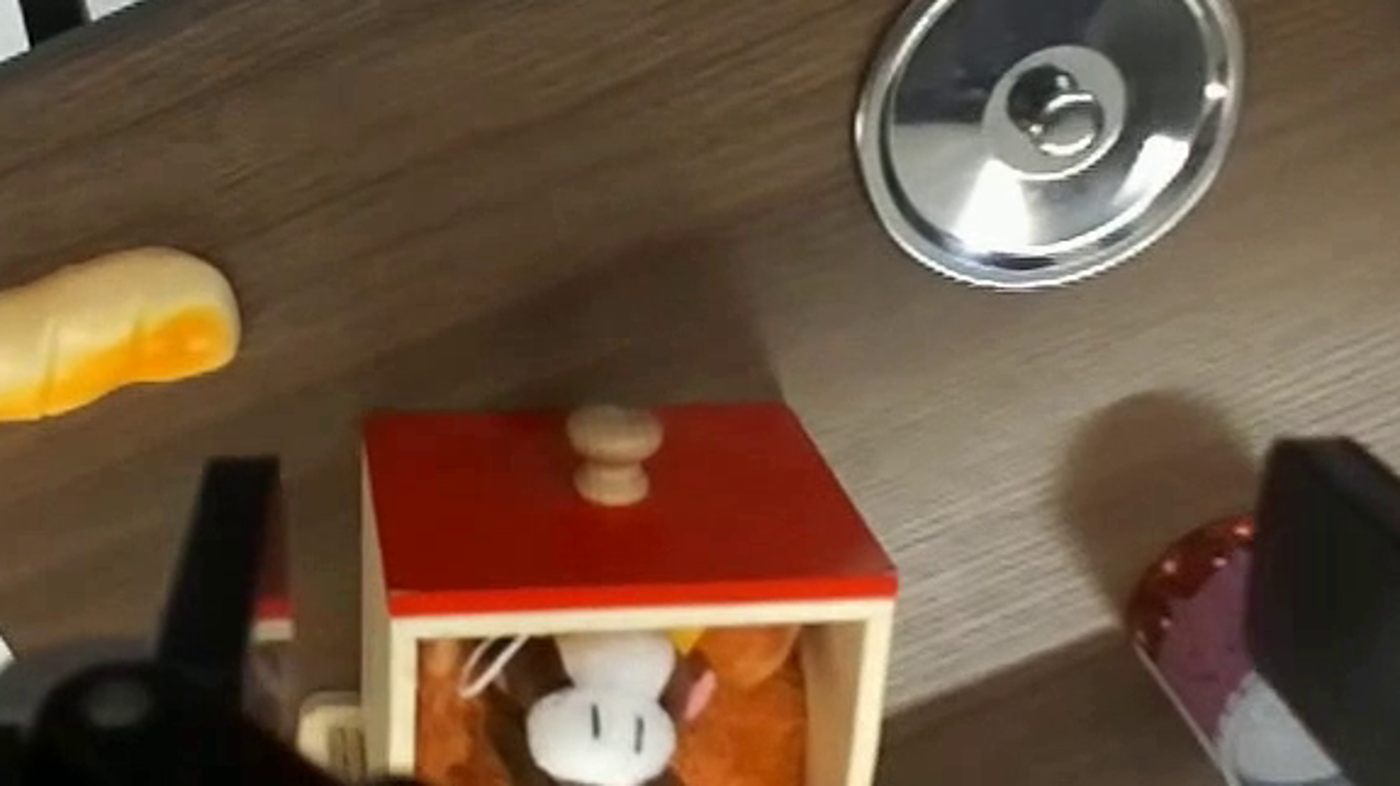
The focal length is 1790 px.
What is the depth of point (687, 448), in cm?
46.1
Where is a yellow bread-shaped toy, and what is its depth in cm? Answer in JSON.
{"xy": [122, 322], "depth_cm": 43.8}
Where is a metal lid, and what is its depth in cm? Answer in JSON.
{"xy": [1053, 83], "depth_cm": 44.0}
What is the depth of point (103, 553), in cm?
48.9
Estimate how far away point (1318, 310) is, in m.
0.48
